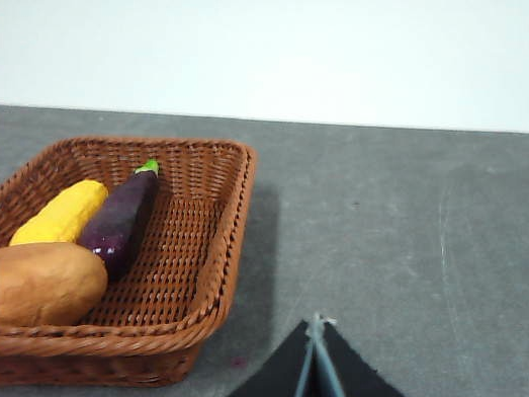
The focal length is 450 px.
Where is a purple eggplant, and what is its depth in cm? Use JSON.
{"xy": [112, 233], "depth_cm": 33.0}
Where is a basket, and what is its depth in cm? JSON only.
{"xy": [142, 338], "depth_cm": 22.7}
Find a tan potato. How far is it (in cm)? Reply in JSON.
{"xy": [50, 284], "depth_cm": 26.2}
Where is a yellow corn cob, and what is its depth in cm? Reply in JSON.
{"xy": [61, 222], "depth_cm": 33.7}
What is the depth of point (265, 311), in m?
0.341
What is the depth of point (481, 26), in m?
0.639
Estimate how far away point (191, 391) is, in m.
0.277
